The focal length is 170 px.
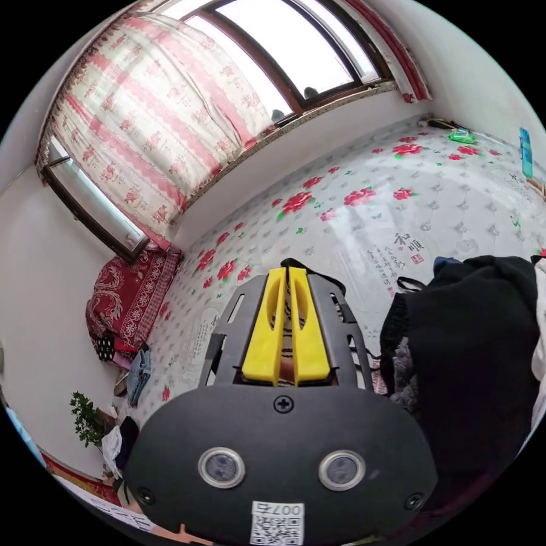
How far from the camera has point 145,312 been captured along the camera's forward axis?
1454 mm

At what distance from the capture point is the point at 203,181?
149.1 centimetres

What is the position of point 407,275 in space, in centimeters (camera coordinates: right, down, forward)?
(43.6, 0.9, 45.1)

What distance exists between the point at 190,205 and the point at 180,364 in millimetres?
1474

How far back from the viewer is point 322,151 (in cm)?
130.8

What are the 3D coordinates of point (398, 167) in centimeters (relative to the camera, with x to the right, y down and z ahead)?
(76.9, -64.5, 75.4)

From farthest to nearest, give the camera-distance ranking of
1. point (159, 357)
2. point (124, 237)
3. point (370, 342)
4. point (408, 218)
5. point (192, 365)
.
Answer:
point (124, 237) → point (159, 357) → point (192, 365) → point (408, 218) → point (370, 342)

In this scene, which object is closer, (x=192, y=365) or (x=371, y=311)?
(x=371, y=311)

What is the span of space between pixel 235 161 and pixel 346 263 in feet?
4.318

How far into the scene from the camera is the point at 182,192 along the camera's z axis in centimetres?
152.6

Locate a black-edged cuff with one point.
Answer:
[301,264]

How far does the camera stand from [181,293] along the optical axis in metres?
1.436

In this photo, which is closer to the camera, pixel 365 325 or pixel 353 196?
pixel 365 325

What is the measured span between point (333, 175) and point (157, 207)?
172.1 centimetres

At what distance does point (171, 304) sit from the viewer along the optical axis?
1.442 metres

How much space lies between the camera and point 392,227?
58.6 cm

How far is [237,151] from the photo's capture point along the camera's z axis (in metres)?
1.285

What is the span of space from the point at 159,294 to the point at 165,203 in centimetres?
99.9
